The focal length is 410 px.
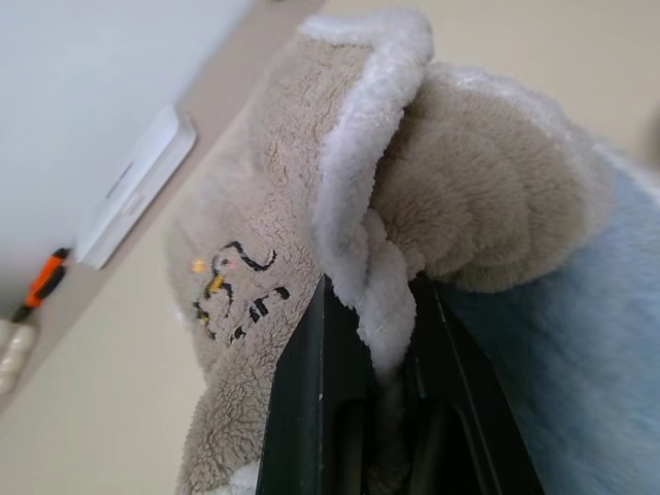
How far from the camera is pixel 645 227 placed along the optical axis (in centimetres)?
7.6

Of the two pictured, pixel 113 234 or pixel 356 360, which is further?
pixel 113 234

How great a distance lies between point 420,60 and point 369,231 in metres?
0.032

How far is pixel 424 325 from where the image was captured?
6.6 centimetres

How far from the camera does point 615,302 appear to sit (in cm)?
7.6

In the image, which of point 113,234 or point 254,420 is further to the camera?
point 113,234

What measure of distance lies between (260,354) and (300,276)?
0.021 metres

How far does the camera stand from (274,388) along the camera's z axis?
63 millimetres

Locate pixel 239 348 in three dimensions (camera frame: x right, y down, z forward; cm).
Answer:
(-2.1, 2.5, 10.2)

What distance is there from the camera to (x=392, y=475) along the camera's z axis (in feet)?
0.211

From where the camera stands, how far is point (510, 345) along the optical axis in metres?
0.082

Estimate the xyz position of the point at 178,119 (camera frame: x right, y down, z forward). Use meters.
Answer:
(-0.157, -0.138, 0.436)

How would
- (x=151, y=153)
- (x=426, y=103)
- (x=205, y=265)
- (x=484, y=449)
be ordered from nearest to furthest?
(x=484, y=449)
(x=426, y=103)
(x=205, y=265)
(x=151, y=153)

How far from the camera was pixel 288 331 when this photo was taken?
0.310 ft

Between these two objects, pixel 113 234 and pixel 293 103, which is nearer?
pixel 293 103

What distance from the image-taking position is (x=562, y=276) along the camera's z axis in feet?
0.259

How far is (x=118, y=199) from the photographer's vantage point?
436 millimetres

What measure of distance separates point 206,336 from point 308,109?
0.081m

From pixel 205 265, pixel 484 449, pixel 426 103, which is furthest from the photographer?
pixel 205 265

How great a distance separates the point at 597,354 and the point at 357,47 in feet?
0.265

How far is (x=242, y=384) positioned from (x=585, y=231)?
3.02 inches

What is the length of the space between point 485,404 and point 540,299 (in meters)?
0.031

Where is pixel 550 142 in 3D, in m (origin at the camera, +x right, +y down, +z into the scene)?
(0.042, -0.019, 0.075)
